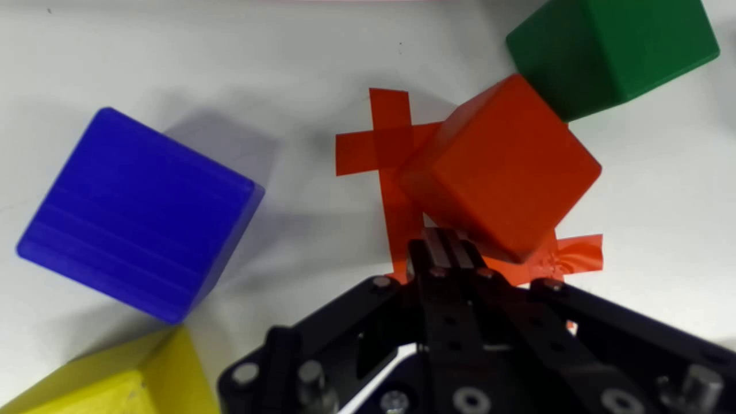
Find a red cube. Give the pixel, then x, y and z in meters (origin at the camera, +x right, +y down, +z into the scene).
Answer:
(512, 167), at (0.051, -0.013, 0.133)

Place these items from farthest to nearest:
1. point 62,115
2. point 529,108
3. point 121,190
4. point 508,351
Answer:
1. point 62,115
2. point 529,108
3. point 121,190
4. point 508,351

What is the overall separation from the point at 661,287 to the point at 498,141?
14.7 cm

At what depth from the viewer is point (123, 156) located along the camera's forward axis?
0.377 feet

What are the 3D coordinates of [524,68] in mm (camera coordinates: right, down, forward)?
(77, -66, 187)

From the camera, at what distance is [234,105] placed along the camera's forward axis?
169 mm

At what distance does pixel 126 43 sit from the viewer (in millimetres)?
162

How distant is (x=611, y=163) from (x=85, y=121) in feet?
0.798

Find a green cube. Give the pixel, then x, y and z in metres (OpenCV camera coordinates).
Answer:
(655, 45), at (0.109, -0.060, 0.147)

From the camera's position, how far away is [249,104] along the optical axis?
6.70 inches

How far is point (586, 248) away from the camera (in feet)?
0.649

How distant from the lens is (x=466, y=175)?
0.130m

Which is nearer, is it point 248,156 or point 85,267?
point 85,267

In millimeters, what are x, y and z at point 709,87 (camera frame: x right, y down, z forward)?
(188, -65, 213)

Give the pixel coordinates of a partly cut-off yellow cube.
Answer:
(126, 380)

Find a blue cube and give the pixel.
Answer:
(135, 210)

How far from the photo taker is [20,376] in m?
0.154

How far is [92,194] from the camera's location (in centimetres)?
11.3

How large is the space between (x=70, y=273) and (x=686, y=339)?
16.3 cm

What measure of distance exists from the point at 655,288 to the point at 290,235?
0.620 ft

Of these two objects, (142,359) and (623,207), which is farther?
(623,207)
